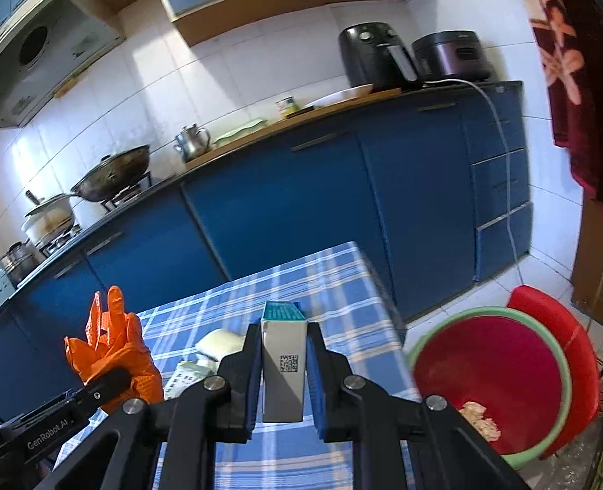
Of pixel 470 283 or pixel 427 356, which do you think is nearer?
pixel 427 356

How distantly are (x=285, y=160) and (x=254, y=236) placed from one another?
0.212 metres

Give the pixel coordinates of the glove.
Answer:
(117, 349)

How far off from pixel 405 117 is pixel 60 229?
1257 millimetres

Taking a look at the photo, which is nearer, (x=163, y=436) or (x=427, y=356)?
(x=163, y=436)

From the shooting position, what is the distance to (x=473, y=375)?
0.363 meters

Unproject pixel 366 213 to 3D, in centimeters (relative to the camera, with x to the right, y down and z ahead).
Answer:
(18.3, -8.9, 74.1)

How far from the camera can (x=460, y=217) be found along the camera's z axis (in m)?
0.814

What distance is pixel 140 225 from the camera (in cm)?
63.1

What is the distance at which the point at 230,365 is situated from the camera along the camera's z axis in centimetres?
8.5

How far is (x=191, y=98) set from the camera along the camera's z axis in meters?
0.958

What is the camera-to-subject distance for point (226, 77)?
0.953m

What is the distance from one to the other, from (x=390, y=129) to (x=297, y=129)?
0.257m

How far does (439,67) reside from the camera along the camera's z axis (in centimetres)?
72.8

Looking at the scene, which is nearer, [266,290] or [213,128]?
[266,290]

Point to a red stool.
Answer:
(568, 332)

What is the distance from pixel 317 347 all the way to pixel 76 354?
17.8 cm

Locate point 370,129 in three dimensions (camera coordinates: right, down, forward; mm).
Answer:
(186, -304, 655)

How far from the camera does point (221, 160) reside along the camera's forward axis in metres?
0.615
